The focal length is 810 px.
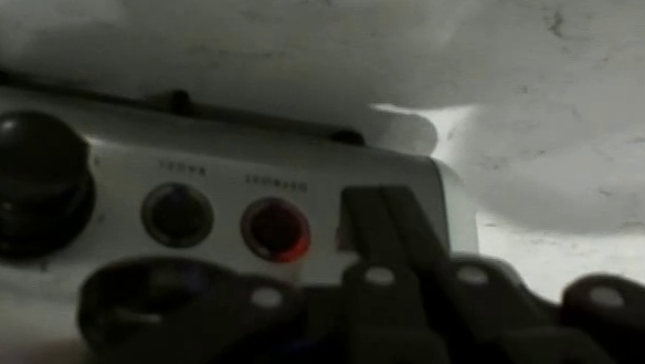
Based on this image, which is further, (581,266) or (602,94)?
(581,266)

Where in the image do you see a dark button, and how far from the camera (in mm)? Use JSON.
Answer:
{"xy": [176, 214], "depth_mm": 182}

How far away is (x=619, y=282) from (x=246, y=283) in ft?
0.183

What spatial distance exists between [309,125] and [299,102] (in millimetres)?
12

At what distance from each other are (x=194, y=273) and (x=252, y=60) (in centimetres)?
7.0

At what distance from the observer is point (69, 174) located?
15.7cm

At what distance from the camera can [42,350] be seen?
15.9 centimetres

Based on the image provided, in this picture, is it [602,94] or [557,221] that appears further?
[557,221]

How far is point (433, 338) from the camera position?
0.106 meters

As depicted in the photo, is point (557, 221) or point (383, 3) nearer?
point (383, 3)

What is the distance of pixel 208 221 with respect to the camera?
0.600 ft

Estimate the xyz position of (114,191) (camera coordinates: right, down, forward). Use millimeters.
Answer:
(-47, 2, 179)

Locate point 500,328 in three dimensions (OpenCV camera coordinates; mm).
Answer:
(24, 20, 115)

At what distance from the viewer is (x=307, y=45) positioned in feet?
0.686

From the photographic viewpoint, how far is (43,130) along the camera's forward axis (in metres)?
0.161

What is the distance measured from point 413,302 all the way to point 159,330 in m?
0.038

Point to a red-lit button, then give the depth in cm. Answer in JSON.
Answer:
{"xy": [276, 230], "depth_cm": 19.0}

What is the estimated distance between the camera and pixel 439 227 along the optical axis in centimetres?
21.5

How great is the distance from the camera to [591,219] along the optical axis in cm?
28.7

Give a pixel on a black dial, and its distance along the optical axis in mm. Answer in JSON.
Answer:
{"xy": [23, 180], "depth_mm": 153}
